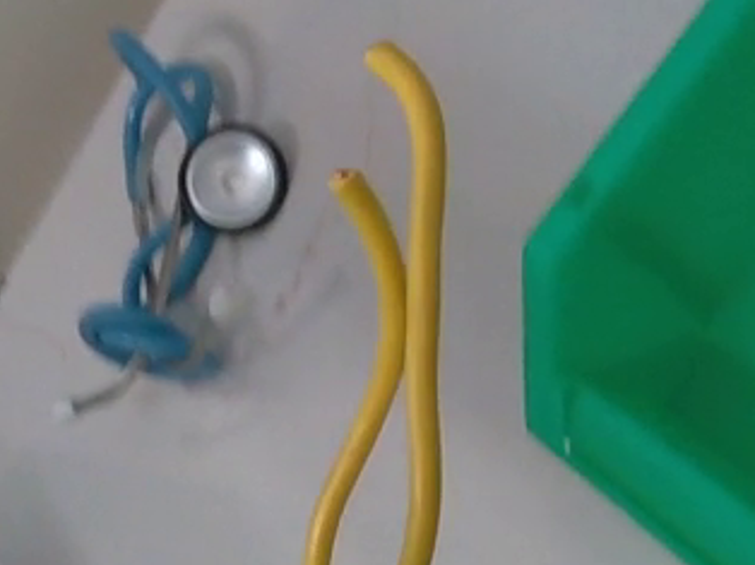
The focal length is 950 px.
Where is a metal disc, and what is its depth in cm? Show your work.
Position in the image: (232, 169)
Opposite edges: (196, 218), (271, 143)
Apparent size = √((271 − 196)² + (218 − 143)²) = 106 px
Actual size ≈ 4.3 cm
Depth = focal length × actual size / apparent size = 950 × 4.3 / 106 = 38.5 cm
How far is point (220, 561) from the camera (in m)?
0.362
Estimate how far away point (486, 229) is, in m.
0.320
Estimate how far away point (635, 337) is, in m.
0.240
